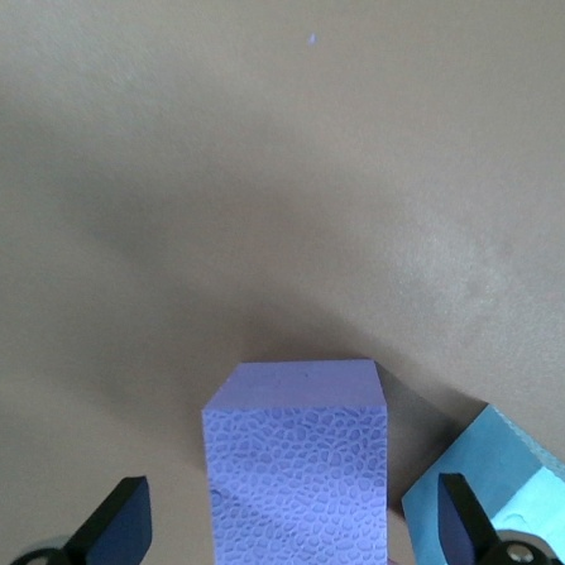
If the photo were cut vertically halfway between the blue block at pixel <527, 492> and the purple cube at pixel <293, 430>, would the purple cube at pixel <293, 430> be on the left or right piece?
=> left
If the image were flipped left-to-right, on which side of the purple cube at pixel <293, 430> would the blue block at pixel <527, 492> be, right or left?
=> left
